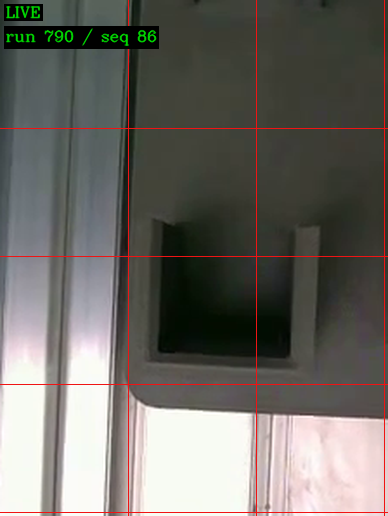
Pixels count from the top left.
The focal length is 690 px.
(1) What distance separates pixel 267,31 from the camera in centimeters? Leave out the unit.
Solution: 18.4
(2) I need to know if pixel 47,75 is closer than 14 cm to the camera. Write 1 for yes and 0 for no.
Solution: 0
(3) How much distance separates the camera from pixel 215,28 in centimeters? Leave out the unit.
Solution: 18.6
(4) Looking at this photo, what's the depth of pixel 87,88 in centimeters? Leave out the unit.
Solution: 19.6
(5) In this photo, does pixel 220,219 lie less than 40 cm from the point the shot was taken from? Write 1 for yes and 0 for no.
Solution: 1
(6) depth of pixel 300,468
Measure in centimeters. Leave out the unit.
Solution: 18.7
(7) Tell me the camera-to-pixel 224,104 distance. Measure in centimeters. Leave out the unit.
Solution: 18.5
